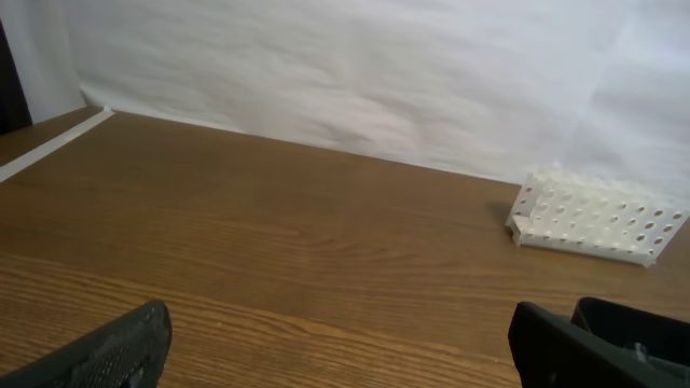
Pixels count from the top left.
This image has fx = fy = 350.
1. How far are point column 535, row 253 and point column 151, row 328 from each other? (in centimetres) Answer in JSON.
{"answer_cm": 46.3}
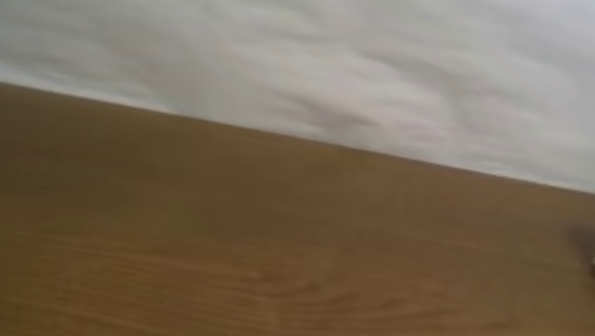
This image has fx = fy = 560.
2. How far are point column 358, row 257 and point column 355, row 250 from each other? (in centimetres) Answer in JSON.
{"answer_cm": 0.9}
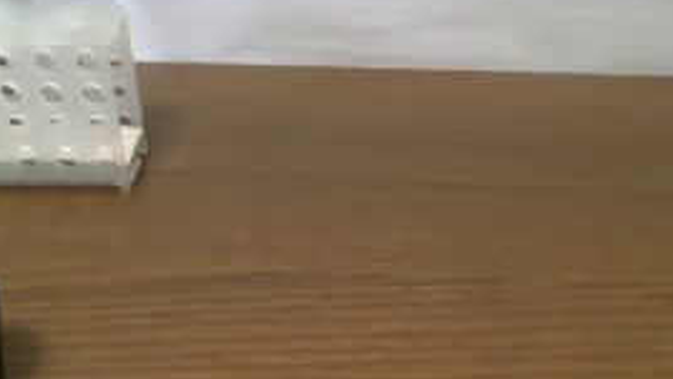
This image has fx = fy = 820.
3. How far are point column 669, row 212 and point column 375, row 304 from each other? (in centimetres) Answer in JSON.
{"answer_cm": 18.6}
